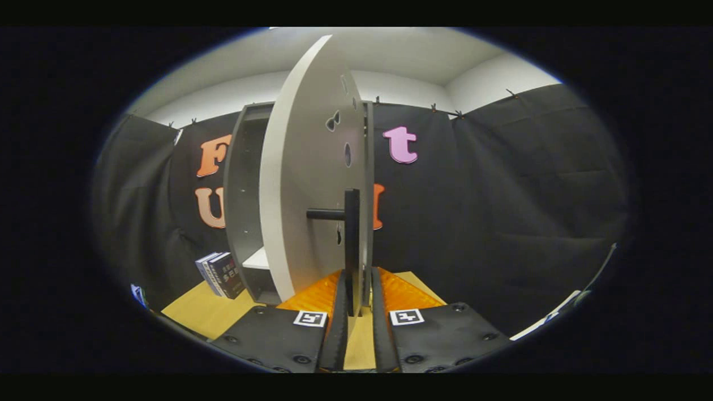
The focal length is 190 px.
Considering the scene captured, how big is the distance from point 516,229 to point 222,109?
2.691m

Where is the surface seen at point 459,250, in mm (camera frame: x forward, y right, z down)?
(1053, 686, 373)

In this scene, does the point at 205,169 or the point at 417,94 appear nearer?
the point at 205,169

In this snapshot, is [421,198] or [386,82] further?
[386,82]

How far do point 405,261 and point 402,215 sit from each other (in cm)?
32.9

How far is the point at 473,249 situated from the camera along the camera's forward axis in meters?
0.975

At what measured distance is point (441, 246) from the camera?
106.0 centimetres

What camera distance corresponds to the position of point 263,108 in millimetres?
458

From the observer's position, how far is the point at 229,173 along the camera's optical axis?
1.389 feet

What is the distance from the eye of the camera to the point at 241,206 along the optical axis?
0.497 metres

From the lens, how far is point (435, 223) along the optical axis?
3.472ft

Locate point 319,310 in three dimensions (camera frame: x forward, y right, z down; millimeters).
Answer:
(82, -20, 67)

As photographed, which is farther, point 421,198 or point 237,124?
point 421,198

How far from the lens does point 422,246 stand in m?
1.054

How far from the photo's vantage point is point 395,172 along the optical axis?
1.034 meters

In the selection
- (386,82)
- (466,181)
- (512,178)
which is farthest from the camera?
(386,82)

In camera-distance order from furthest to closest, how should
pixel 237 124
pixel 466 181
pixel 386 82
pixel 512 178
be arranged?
pixel 386 82 → pixel 466 181 → pixel 512 178 → pixel 237 124

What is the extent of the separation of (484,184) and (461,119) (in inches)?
21.67

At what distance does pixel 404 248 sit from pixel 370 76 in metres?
2.101

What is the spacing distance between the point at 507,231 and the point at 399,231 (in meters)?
0.653

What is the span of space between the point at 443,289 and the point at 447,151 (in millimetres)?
1087

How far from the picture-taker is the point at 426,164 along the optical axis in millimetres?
1055

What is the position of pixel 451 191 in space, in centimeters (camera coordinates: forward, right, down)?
(107.2, 60.2, -7.1)
